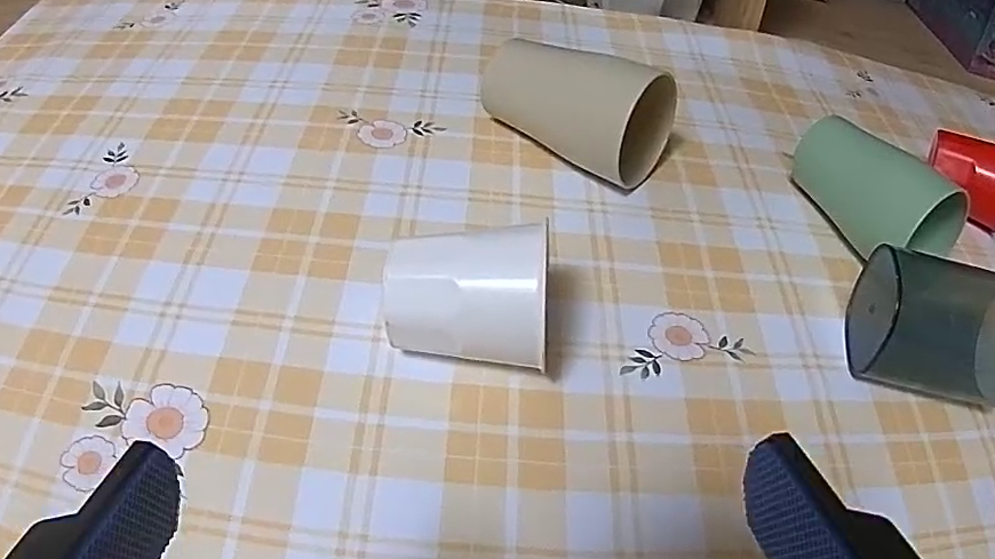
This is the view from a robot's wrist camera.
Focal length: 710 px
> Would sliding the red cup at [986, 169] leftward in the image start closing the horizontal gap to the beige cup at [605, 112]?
Yes.
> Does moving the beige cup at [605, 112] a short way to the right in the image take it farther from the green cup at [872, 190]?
No.
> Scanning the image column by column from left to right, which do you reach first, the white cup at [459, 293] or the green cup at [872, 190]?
The white cup.
